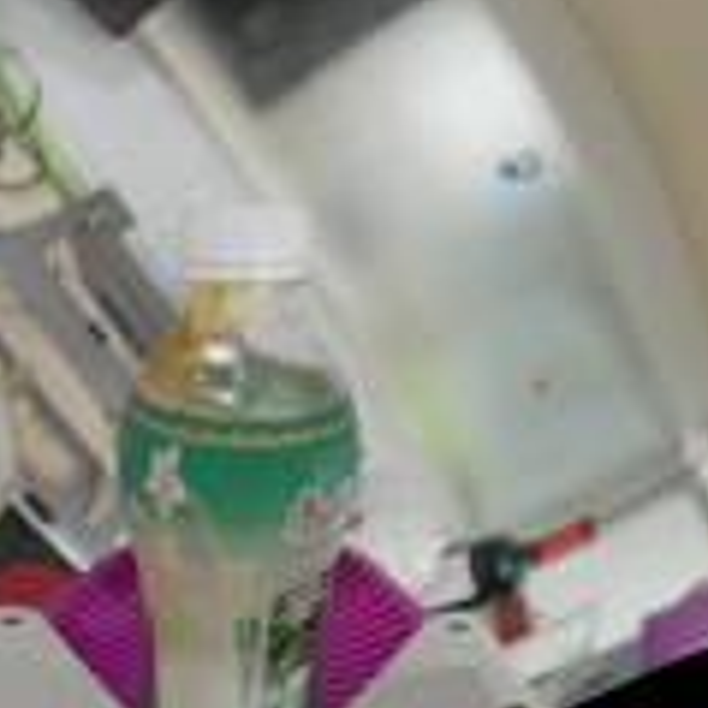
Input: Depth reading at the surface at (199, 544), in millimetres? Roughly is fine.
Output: 96
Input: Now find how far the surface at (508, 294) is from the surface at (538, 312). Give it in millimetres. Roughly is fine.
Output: 35
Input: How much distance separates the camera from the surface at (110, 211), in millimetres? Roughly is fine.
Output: 352
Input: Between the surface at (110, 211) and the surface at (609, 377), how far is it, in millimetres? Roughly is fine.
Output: 480
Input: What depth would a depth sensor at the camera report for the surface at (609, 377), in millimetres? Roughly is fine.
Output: 479
